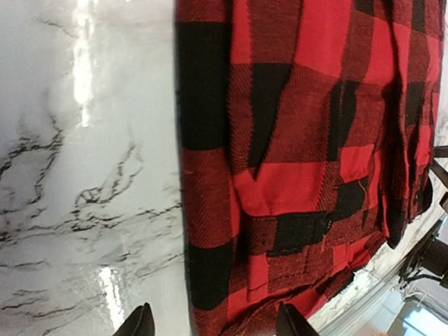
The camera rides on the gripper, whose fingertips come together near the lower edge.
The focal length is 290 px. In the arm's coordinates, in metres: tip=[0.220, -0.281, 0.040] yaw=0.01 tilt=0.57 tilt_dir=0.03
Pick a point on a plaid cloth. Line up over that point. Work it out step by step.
Plaid cloth: at (312, 53)
Going straight down, the gripper lands at: (173, 267)
Gap right in the image: about 0.051 m
Gap up in the image: about 0.083 m
Image right, in the arm's axes = (cos(yaw), sin(yaw)) = (cos(0.01), sin(0.01)) = (1.000, 0.010)
Image up, in the arm's axes = (-sin(yaw), cos(yaw)) = (-0.010, 1.000)
Move = gap right * image right + gap up * image up = 0.051 * (1.000, 0.010) + 0.083 * (-0.010, 1.000) = (0.050, 0.084) m
Target = tip + move = (0.220, -0.281) + (0.050, 0.084) = (0.270, -0.197) m
Length of the move = sqrt(0.050^2 + 0.084^2) = 0.098 m
Lined up before moving (within 0.02 m)? 0.098 >= 0.02, so no
